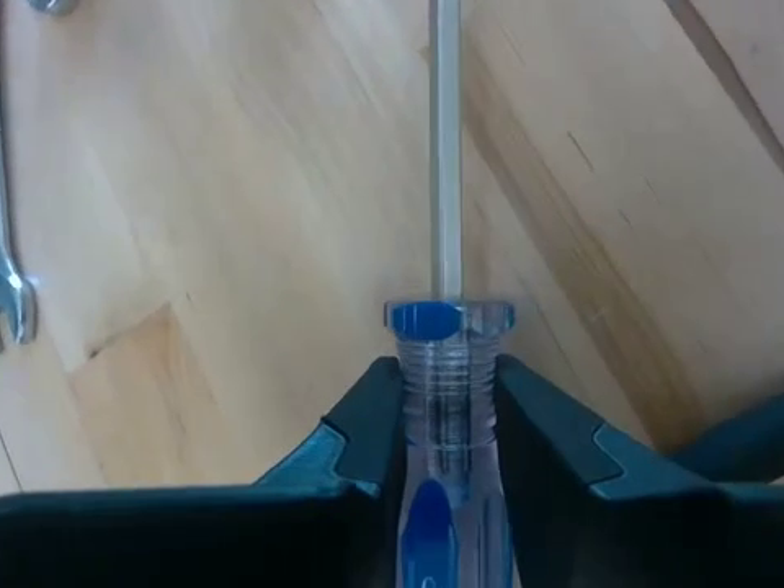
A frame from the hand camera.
- finger-to-screwdriver located at x=430, y=392 gap: 18 millimetres
